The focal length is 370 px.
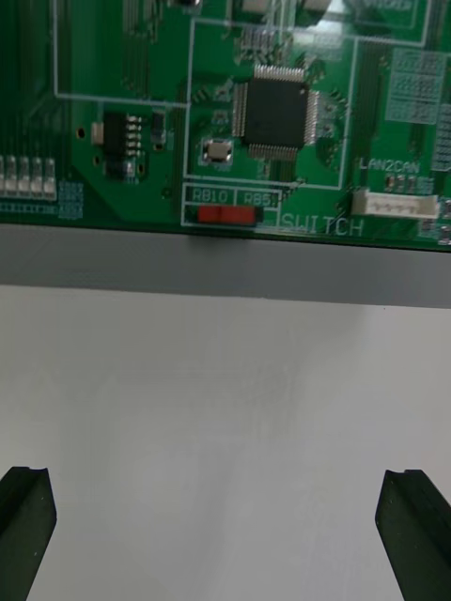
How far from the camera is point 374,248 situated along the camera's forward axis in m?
0.07

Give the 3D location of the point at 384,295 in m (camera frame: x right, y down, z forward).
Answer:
(0.030, -0.001, 0.066)

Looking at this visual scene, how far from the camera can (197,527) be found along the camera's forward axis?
0.700 feet

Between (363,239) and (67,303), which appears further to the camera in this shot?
(67,303)

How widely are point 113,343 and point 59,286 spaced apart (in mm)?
135

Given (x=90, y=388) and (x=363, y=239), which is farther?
(x=90, y=388)

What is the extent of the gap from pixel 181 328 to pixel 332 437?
107mm

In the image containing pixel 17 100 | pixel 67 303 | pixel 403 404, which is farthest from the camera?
pixel 403 404

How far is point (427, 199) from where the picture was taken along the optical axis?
2.39 inches

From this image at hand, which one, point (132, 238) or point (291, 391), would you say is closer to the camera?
point (132, 238)

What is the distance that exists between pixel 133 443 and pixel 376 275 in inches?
6.98

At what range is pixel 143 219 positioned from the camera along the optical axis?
6.1 centimetres

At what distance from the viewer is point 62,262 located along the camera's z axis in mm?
62

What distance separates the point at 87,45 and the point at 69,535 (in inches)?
9.50

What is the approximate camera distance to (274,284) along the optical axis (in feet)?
0.21

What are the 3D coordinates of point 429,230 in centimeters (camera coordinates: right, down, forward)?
(3.7, -1.3, 6.5)

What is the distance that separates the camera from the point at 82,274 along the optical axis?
0.205 ft

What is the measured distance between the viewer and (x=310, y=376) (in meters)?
0.20

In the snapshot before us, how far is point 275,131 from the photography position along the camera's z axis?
0.194ft

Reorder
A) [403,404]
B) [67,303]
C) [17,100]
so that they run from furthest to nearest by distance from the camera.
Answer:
[403,404]
[67,303]
[17,100]

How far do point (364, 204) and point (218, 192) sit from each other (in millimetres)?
24

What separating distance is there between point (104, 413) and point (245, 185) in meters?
0.17

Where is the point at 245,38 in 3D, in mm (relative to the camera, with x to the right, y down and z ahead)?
(4, -41, 57)
